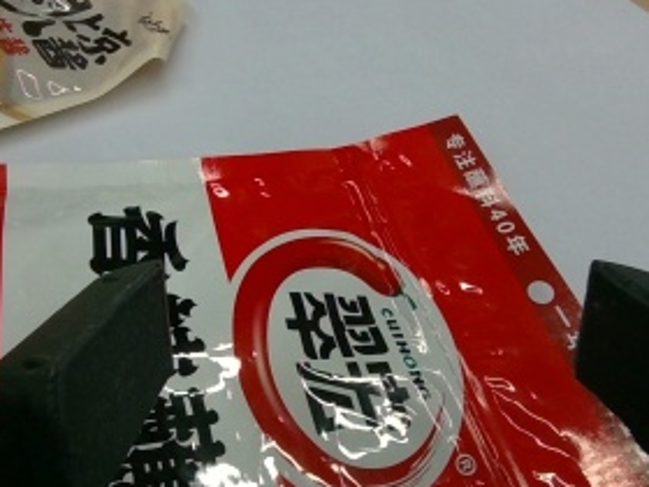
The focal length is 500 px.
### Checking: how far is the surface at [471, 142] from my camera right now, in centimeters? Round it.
19 centimeters

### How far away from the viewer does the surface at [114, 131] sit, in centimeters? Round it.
17 centimeters

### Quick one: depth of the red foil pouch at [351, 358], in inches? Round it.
6 inches

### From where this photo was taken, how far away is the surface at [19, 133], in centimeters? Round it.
16 centimeters

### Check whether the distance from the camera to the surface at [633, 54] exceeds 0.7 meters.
no

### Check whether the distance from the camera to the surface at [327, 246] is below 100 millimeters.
no

